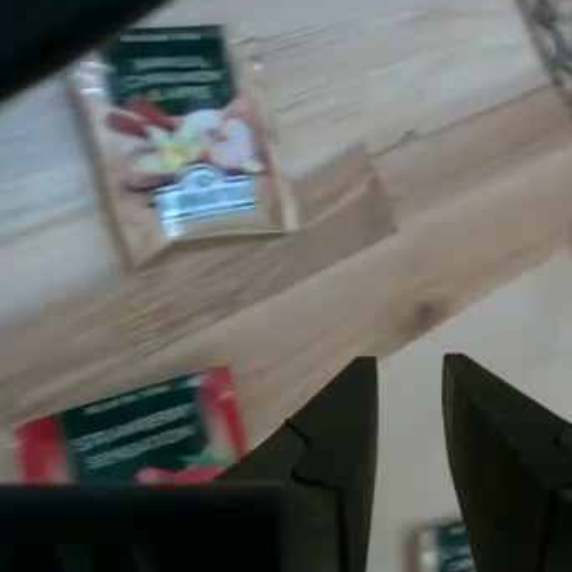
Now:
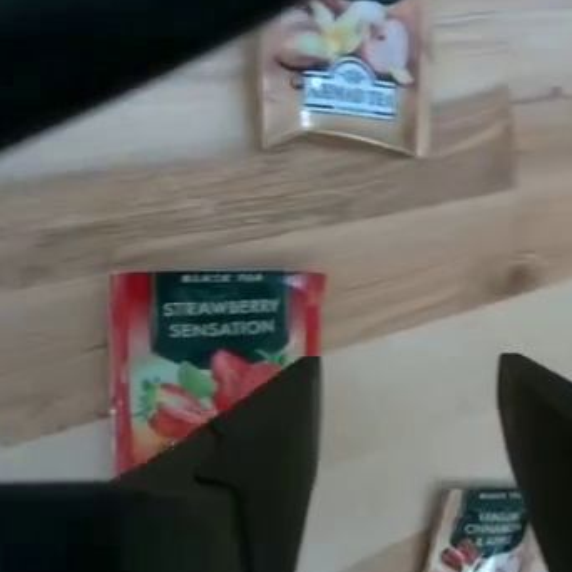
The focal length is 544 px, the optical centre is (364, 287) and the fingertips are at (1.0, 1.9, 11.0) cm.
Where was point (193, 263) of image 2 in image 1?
[97, 393]
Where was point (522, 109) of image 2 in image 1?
[382, 160]
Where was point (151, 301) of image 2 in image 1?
[62, 442]
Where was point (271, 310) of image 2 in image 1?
[184, 415]
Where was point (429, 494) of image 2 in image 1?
[402, 541]
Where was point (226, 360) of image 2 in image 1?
[152, 475]
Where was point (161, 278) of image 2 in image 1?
[66, 417]
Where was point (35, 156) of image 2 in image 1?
out of view
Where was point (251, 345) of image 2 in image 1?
[173, 454]
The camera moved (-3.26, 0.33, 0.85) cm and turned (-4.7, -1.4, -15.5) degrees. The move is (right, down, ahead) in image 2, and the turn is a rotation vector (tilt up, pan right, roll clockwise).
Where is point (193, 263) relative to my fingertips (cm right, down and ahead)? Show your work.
In image 1: (97, 393)
Lens distortion: small
Corrected for the turn = (97, 393) rotated by (4.7, 1.4, 15.5) degrees = (103, 275)
Shift in x = 103 - 193 = -90 px
Pixels from centre = 103 - 364 = -261 px
Depth = (focal length * move right - pixels from centre * move ahead) / shift = (544 * (-3.26) - (-261) * 0.85) / (-90) = (-1773.44 - (-221.85)) / (-90) = -1551.59 / (-90) = 17.2 cm
Right of the camera = (x - centre x) * depth / focal length = (193 - 364) * 17.2 / 544 = -5.4 cm
Down from the camera = (y - centre y) * depth / focal length = (263 - 287) * 17.2 / 544 = -0.8 cm
From the fingertips = (right, down, depth) - fingertips = (-5.4, -0.8, 17.2) - (1.0, 1.9, 11.0) = (-6.4, -2.7, 6.2) cm
Would the fingertips close on that exact spot? no
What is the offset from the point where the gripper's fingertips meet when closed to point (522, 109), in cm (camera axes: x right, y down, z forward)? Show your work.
In image 1: (382, 160)
Lens distortion: small
Corrected for the turn = (382, 160) rotated by (4.7, 1.4, 15.5) degrees = (436, 124)
Shift in x = 436 - 522 = -86 px
Pixels from centre = 436 - 364 = 72 px
Depth = (focal length * move right - pixels from centre * move ahead) / shift = (544 * (-3.26) - 72 * 0.85) / (-86) = (-1773.44 - 61.2) / (-86) = -1834.64 / (-86) = 21.3 cm
Right of the camera = (x - centre x) * depth / focal length = (522 - 364) * 21.3 / 544 = 6.2 cm
Down from the camera = (y - centre y) * depth / focal length = (109 - 287) * 21.3 / 544 = -7.0 cm
From the fingertips = (right, down, depth) - fingertips = (6.2, -7.0, 21.3) - (1.0, 1.9, 11.0) = (5.2, -8.9, 10.3) cm
Would the fingertips close on that exact spot? no
